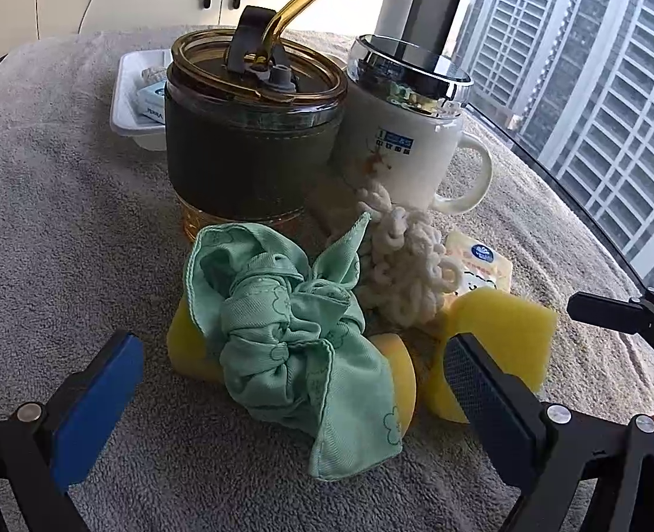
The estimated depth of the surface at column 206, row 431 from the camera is 5.5 inches.
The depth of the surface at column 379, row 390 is 4.6 inches.
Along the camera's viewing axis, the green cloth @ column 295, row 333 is 4.7 inches out.
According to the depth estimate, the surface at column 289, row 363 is 4.5 inches from the camera.
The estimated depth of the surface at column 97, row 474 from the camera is 4.4 inches.
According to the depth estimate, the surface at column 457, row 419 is 6.4 inches from the camera.
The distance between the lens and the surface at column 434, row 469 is 6.0 inches.
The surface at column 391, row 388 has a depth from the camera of 4.8 inches.
